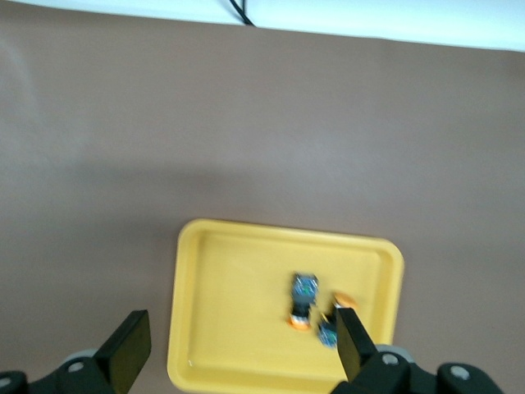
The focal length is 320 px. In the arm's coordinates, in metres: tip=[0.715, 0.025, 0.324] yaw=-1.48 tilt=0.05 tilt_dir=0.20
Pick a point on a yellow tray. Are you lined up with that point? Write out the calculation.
Yellow tray: at (234, 344)
Where the gripper would land: (256, 225)
Gap right in the picture ≈ -0.039 m
Gap up in the picture ≈ -0.193 m
Picture right, in the arm's axes = (cos(yaw), sin(yaw)) = (cos(-1.48), sin(-1.48)) = (0.091, -0.996)
Picture up, in the arm's axes = (-sin(yaw), cos(yaw)) = (0.996, 0.091)
Move = gap right × picture right + gap up × picture up = -0.039 × (0.091, -0.996) + (-0.193) × (0.996, 0.091) = (-0.196, 0.021) m
Target = tip + move = (0.715, 0.025) + (-0.196, 0.021) = (0.519, 0.046) m
Distance to move = √((-0.196)² + 0.021²) = 0.197 m
Lined up (within 0.02 m)? 0.197 ≥ 0.02, so no
